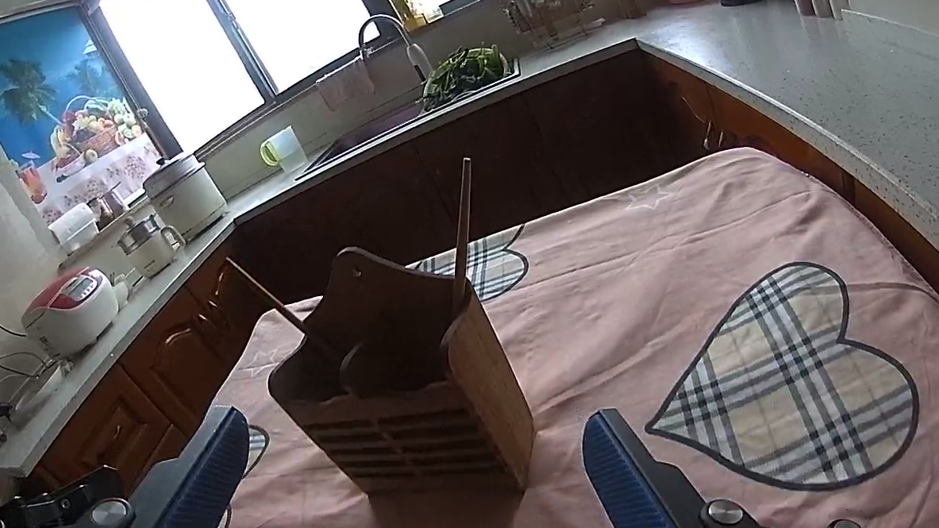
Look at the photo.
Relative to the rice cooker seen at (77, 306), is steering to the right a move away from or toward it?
away from

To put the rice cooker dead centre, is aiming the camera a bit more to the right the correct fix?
no

